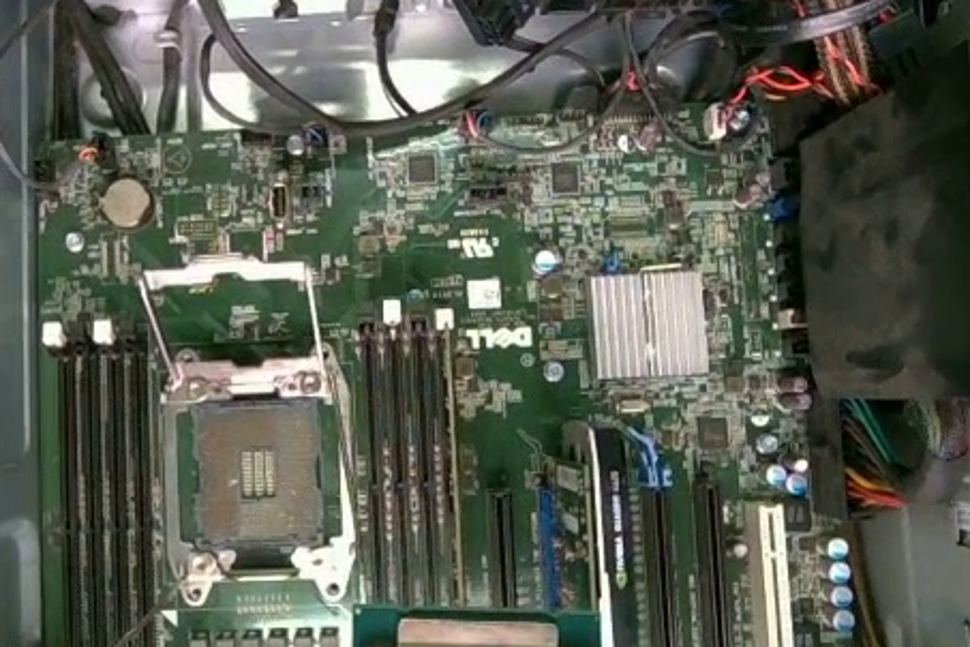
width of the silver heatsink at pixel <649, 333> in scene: 1.8 inches.
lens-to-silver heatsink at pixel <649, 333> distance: 13.1 inches.
